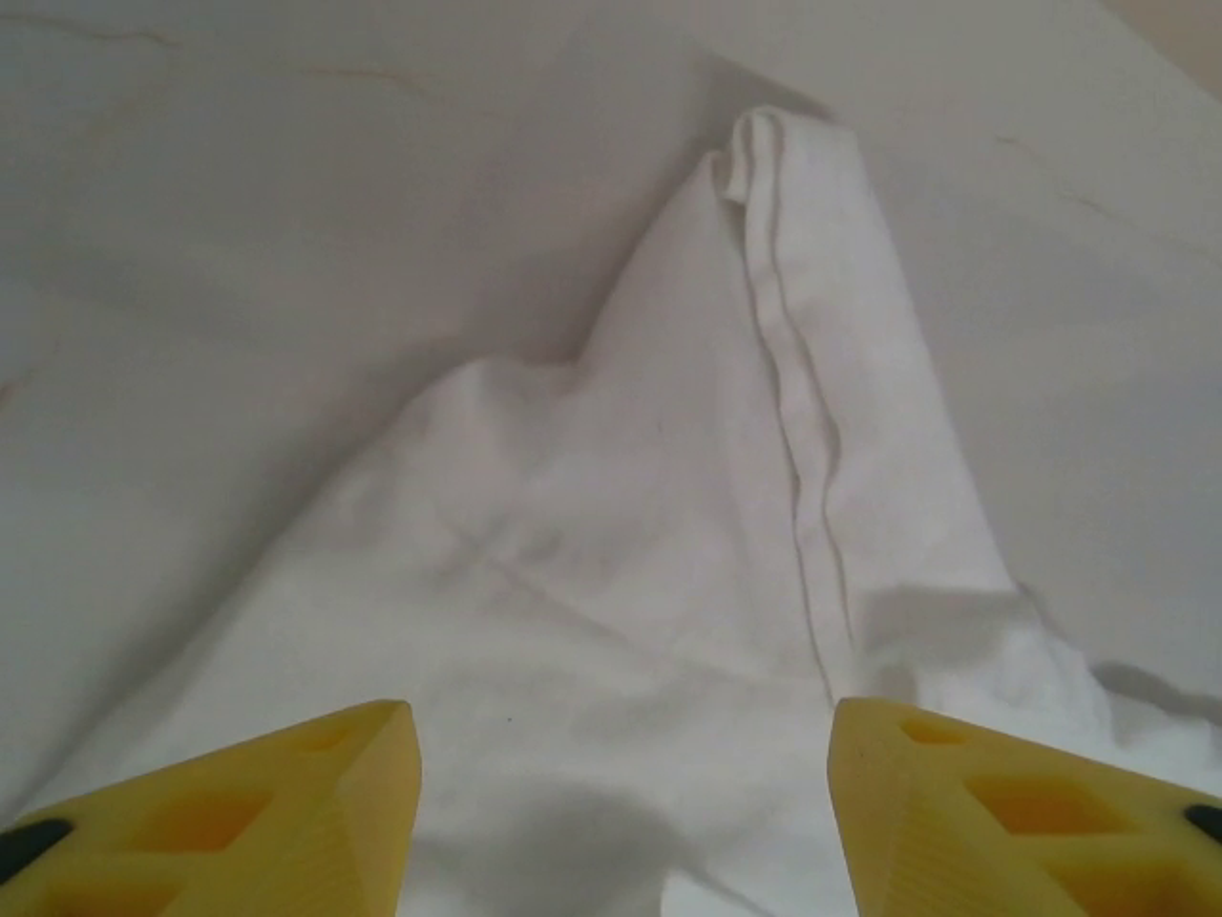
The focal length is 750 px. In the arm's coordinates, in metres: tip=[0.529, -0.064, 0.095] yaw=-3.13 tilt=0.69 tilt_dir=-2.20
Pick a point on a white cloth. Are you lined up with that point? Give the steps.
White cloth: pixel (621, 564)
Where the gripper would land if it went straight down: (477, 652)
Offset right in the picture ≈ 0.032 m
Offset up in the picture ≈ 0.018 m
Picture right, in the arm's axes = (cos(yaw), sin(yaw)) = (cos(-3.13), sin(-3.13)) = (-1.000, -0.012)
Picture up, in the arm's axes = (-sin(yaw), cos(yaw)) = (0.012, -1.000)
Move = offset right × picture right + offset up × picture up = 0.032 × (-1.000, -0.012) + 0.018 × (0.012, -1.000) = (-0.032, -0.018) m
Target = tip + move = (0.529, -0.064) + (-0.032, -0.018) = (0.497, -0.082) m
Distance to move = √((-0.032)² + (-0.018)²) = 0.037 m
Lined up (within 0.02 m)? 0.037 ≥ 0.02, so no
